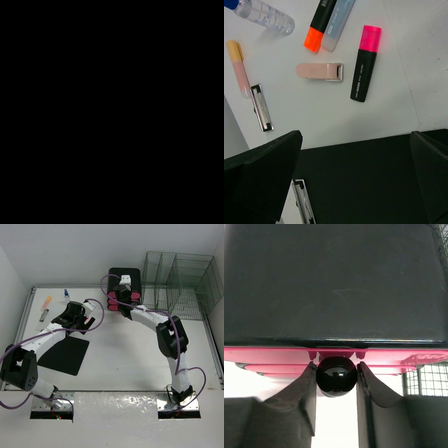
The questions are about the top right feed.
**Depth of the metal clip located at (x=261, y=107) from the viewer? Answer in a sentence.**
Its depth is about 0.370 metres.

**how long is the pink highlighter located at (x=365, y=63)
Tell me briefly.**
Probably 0.103 metres.

**Now find how far the pink highlighter located at (x=365, y=63) is from the black clipboard located at (x=366, y=187). Answer in a sentence.**
The distance is about 0.194 metres.

**What's the straight distance from the orange highlighter located at (x=318, y=24) over to the thin peach pen located at (x=240, y=67)? Answer in a sentence.**
The distance is about 0.211 metres.

**how long the metal clip located at (x=261, y=107) in real life
Tell me briefly.**
0.094 metres.

